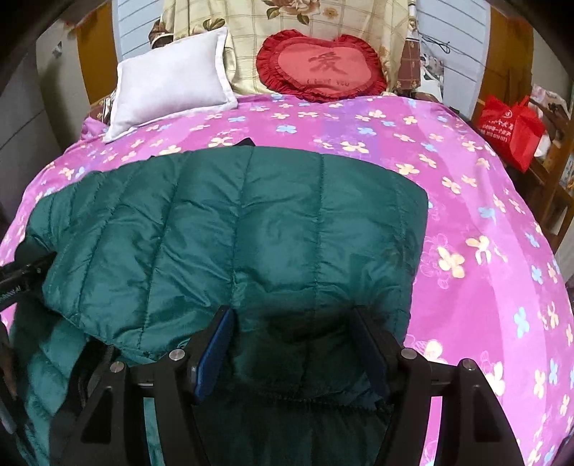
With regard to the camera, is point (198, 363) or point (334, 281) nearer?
point (198, 363)

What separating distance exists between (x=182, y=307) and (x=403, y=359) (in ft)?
0.35

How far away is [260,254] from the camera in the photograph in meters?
0.12

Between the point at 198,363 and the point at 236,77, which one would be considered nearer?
the point at 198,363

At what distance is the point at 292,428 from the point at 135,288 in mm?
116

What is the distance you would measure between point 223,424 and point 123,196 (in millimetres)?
166

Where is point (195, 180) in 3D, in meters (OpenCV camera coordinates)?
(-0.065, -0.051, 0.137)

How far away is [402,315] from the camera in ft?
0.35

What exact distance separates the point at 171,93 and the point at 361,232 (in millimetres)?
660

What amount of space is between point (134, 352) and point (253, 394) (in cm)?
7.2

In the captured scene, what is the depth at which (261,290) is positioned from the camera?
4.33 inches

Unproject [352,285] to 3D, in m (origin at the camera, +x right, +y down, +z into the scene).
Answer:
(0.032, 0.016, 0.109)

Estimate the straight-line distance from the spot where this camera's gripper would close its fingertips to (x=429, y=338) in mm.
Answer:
113

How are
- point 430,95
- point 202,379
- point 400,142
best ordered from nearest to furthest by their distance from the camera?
1. point 202,379
2. point 400,142
3. point 430,95

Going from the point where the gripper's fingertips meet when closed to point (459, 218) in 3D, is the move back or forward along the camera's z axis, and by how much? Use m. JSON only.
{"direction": "forward", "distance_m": 0.092}

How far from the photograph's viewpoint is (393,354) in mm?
71

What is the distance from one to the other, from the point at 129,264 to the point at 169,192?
0.06 meters

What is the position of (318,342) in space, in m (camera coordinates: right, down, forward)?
(0.015, 0.044, 0.104)

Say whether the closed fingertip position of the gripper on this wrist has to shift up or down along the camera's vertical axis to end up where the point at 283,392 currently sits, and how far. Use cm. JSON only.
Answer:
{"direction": "down", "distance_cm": 3.4}

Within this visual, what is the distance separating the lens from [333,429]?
0.09 metres

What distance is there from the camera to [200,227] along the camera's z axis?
121mm

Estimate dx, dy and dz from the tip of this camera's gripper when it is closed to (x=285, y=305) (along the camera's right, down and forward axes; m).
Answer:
(-0.003, -0.012, -0.022)

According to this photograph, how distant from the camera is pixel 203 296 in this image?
10.9cm

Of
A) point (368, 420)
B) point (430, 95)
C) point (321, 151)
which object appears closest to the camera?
point (368, 420)

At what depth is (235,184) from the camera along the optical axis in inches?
5.36

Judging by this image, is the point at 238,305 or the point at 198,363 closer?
the point at 198,363

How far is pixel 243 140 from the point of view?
235 mm
